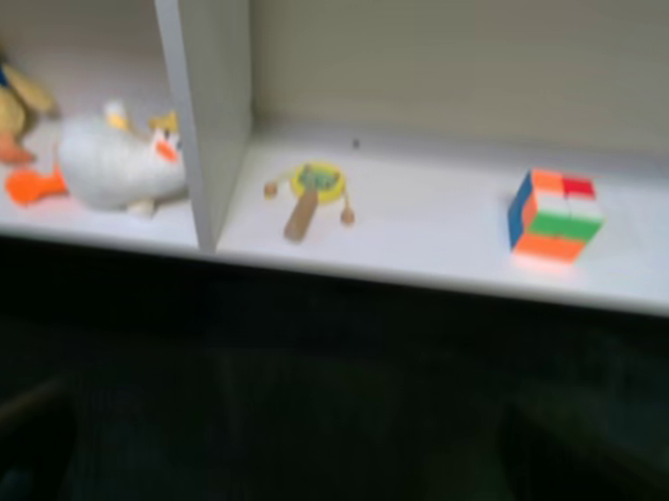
Q1. How far is the cube at (554, 215) from where the picture was taken?
1. 175 mm
2. 254 mm
3. 370 mm
4. 538 mm
A1. 3.

Q2. Estimate how far from the lens the point at (282, 196) is.
1. 709 mm
2. 420 mm
A2. 2.

Q3. What's the 3D distance the cube at (554, 215) to the point at (116, 279)?
1. 399 mm
2. 783 mm
A3. 1.

Q4. Tell me how far into the scene the point at (74, 230) sits, measured from the camera.
1. 368 mm
2. 222 mm
3. 609 mm
4. 134 mm
A4. 1.

Q5. What is the depth value of the point at (269, 298)?
1. 217 mm
2. 447 mm
A5. 2.

